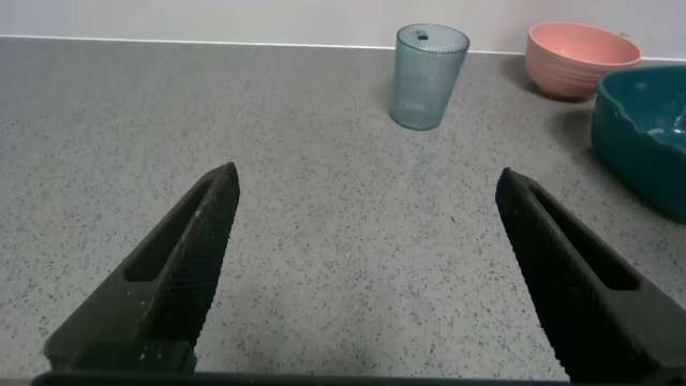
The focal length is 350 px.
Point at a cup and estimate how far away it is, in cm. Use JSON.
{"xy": [431, 76], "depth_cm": 39.2}
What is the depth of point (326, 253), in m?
0.317
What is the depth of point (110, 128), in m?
0.441
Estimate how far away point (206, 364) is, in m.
0.247
